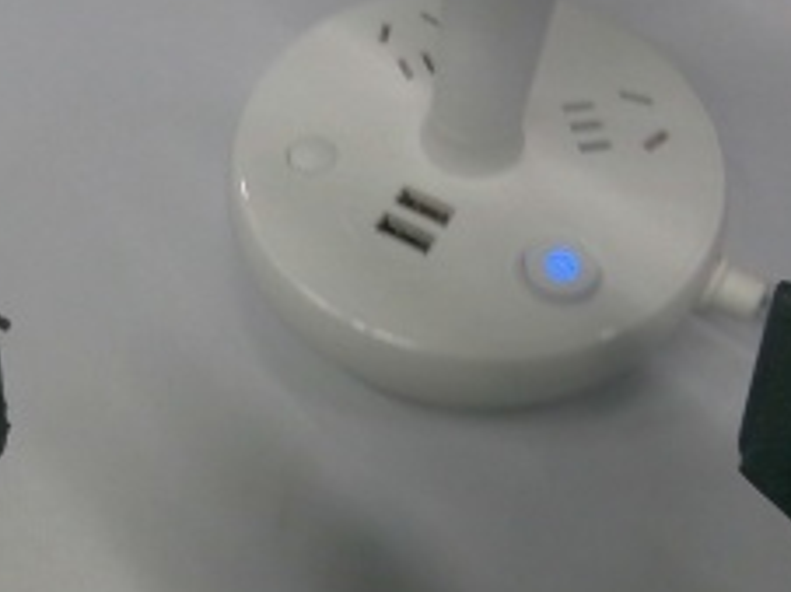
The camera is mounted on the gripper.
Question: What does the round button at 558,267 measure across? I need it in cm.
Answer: 1.5

